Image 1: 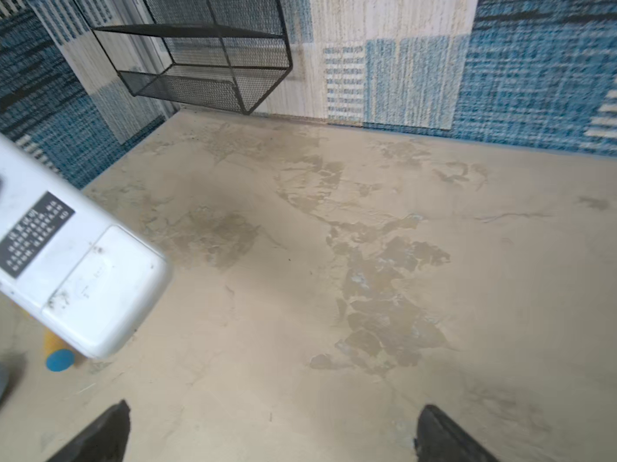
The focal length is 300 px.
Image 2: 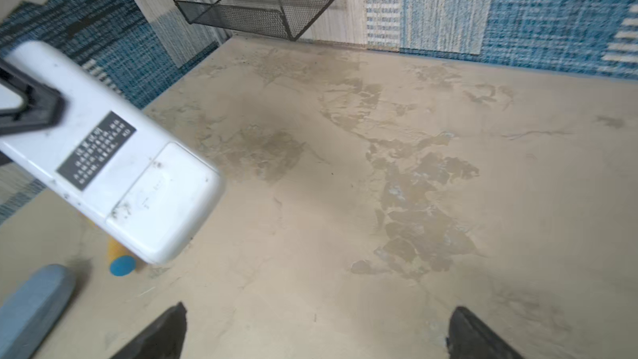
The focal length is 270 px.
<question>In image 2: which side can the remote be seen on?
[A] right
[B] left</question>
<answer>B</answer>
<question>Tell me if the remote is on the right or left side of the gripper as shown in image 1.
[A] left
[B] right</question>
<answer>A</answer>
